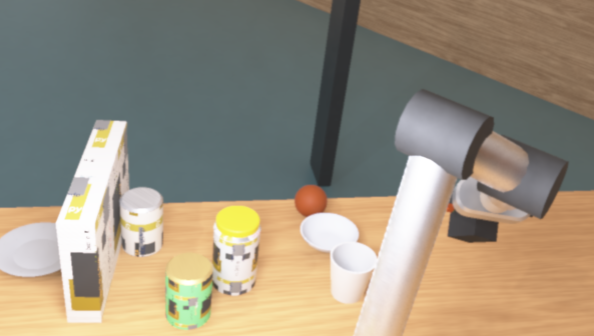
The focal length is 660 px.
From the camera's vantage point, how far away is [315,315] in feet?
3.79

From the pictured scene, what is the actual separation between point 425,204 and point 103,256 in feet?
1.87

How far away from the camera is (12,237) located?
1228 millimetres

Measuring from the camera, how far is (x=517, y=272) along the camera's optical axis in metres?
1.30

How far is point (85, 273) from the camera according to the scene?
103.7 centimetres

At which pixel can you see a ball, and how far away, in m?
(311, 200), 1.340 m

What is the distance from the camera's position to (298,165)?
2.78 m

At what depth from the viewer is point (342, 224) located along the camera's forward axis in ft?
4.42

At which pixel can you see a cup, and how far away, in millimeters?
[353, 261], 1211 millimeters

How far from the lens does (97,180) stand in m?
1.07

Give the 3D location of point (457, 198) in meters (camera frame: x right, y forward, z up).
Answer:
(0.232, 0.943, -0.044)

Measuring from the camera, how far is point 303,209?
1.35 meters

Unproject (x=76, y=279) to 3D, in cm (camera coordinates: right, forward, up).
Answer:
(-33.7, 104.2, -17.1)

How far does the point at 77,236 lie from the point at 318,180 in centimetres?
171.6

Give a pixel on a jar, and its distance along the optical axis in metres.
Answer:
(235, 250), 1.111 metres

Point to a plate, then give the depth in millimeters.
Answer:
[28, 250], 1217 millimeters
